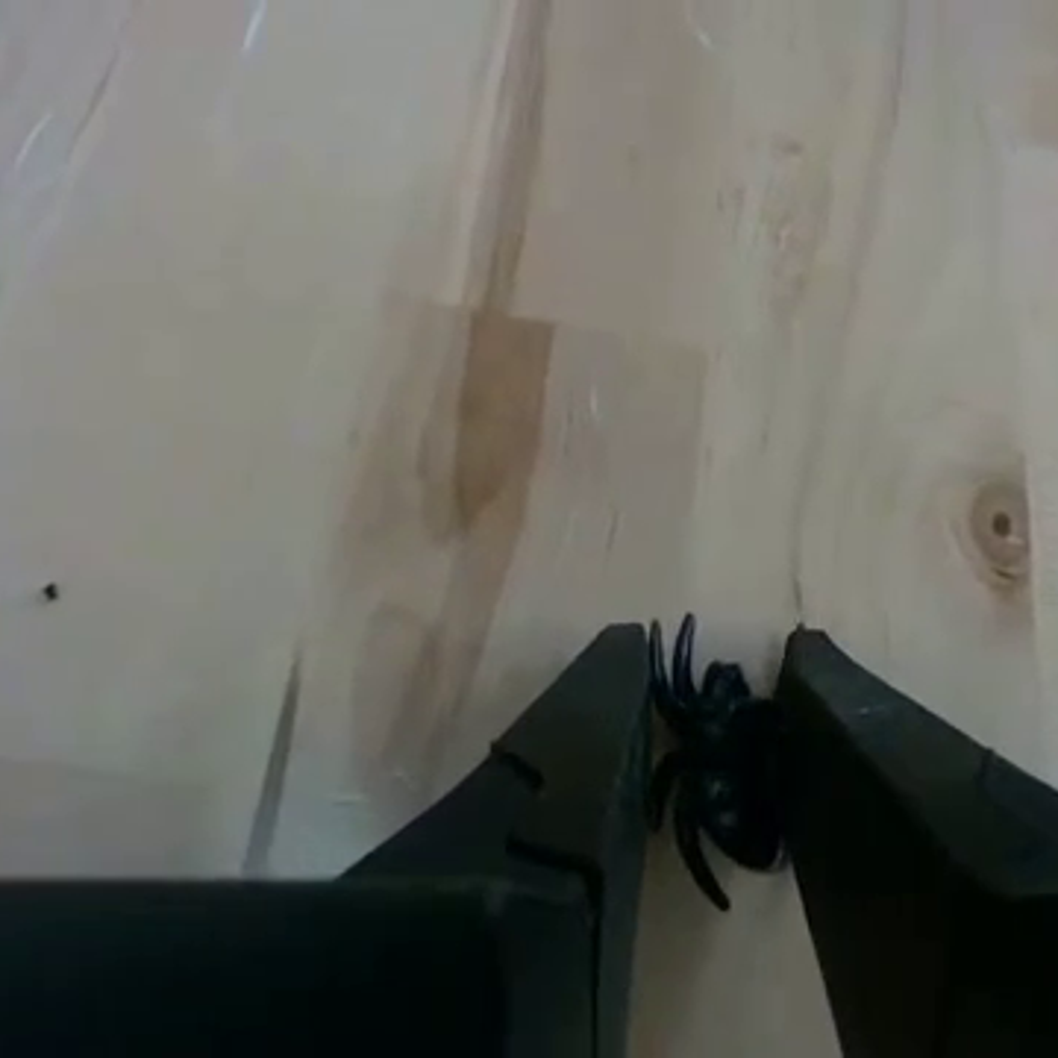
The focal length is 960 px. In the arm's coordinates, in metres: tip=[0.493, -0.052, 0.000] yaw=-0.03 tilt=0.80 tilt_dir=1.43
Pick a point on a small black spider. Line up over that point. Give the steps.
Small black spider: at (712, 792)
Spot straight below the gripper: (724, 684)
Offset right in the image ~ -0.003 m
Offset up in the image ~ -0.013 m
Image right, in the arm's axes = (cos(yaw), sin(yaw)) = (cos(-0.03), sin(-0.03)) = (1.000, -0.030)
Image up, in the arm's axes = (-sin(yaw), cos(yaw)) = (0.030, 1.000)
Move = offset right * image right + offset up * image up = -0.003 * (1.000, -0.030) + (-0.013) * (0.030, 1.000) = (-0.003, -0.013) m
Target = tip + move = (0.493, -0.052) + (-0.003, -0.013) = (0.490, -0.065) m
Distance to move = sqrt((-0.003)**2 + (-0.013)**2) = 0.013 m
Lined up to begin with (within 0.02 m)? 0.013 < 0.02, so yes
